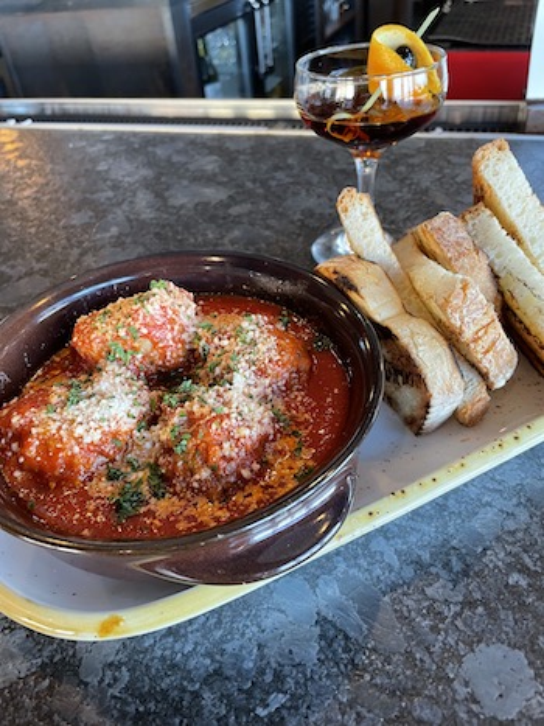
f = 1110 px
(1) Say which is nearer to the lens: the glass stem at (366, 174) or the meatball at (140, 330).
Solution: the meatball
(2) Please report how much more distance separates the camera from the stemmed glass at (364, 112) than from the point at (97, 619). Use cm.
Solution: 15.8cm
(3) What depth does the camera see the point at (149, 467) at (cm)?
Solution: 49.8cm
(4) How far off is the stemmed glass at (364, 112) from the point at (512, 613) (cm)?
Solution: 29.4cm
